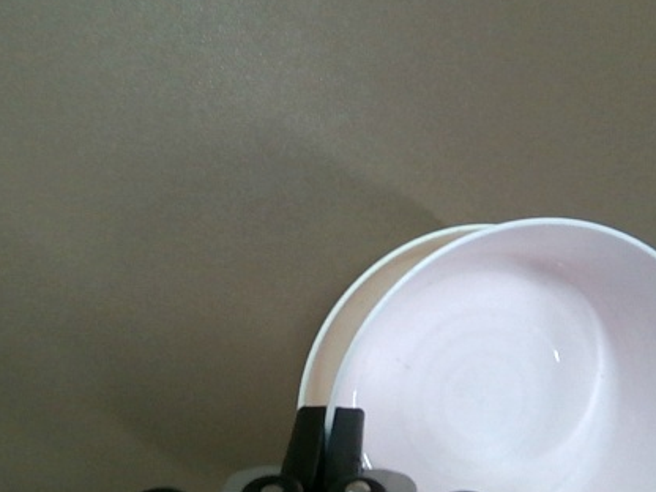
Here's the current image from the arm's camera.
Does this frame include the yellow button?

No.

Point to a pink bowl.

<544, 388>

